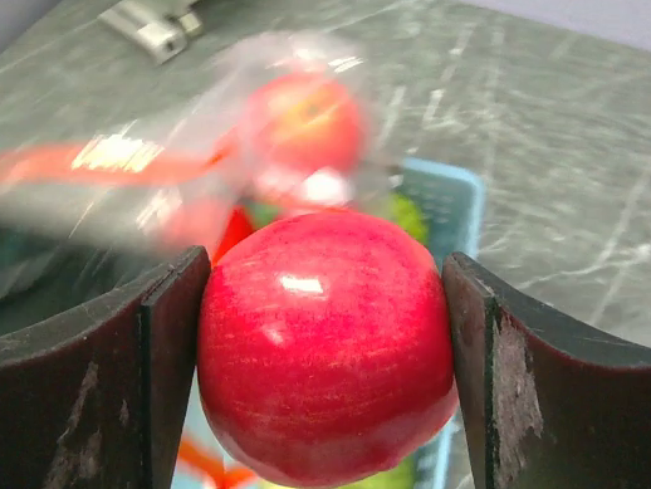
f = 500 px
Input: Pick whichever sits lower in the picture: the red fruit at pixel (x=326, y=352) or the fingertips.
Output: the red fruit at pixel (x=326, y=352)
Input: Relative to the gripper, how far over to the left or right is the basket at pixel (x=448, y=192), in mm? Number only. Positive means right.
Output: 83
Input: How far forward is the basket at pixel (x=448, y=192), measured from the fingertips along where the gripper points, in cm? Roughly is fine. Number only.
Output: 17
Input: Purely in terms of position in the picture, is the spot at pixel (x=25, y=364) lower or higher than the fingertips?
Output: lower
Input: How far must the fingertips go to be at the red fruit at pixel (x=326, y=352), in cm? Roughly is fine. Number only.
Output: 4
